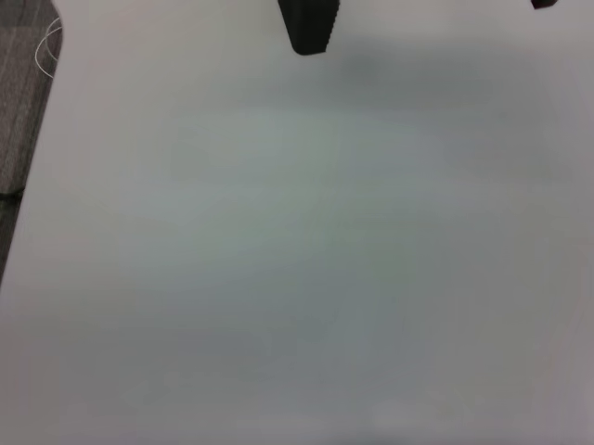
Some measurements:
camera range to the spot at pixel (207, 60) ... 0.27 meters.
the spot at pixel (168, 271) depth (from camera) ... 0.23 meters.
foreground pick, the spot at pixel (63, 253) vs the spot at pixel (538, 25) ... The spot at pixel (63, 253).
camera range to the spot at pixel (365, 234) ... 0.23 meters.
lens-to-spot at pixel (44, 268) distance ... 0.23 meters.
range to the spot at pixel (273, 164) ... 0.25 meters.
